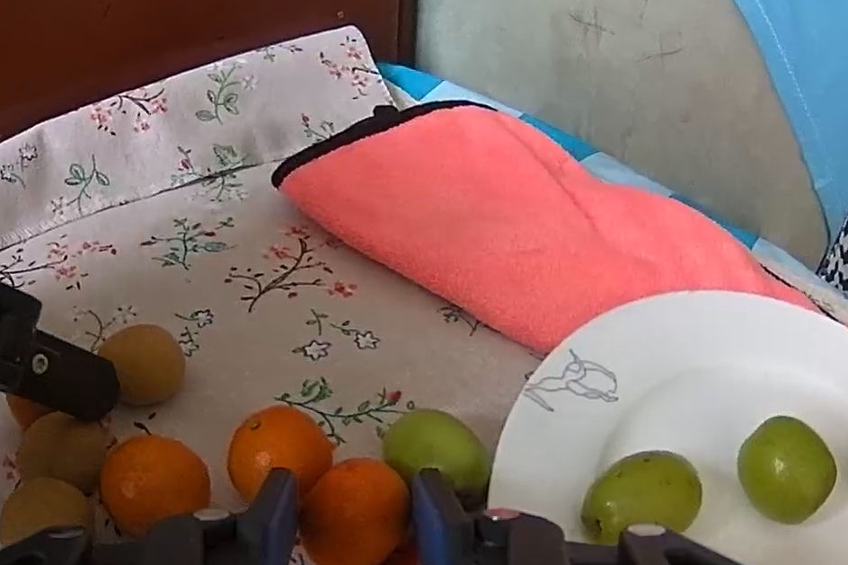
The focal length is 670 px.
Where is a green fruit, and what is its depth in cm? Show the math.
Pixel: (437, 447)
Edges: (386, 431), (490, 472)
Size in pixels = sqrt((490 - 386)^2 + (472 - 431)^2) = 112 px
True size ≈ 3.3 cm
Distance = focal length * true size / size in pixels = 670 * 3.3 / 112 = 19.7 cm
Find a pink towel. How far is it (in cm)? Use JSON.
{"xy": [496, 226], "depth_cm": 25.9}
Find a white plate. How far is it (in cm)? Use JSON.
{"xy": [764, 353], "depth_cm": 21.8}
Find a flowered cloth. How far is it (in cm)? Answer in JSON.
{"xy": [216, 262], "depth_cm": 27.9}
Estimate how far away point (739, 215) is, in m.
0.321
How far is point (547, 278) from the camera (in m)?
0.242
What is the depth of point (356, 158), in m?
0.281
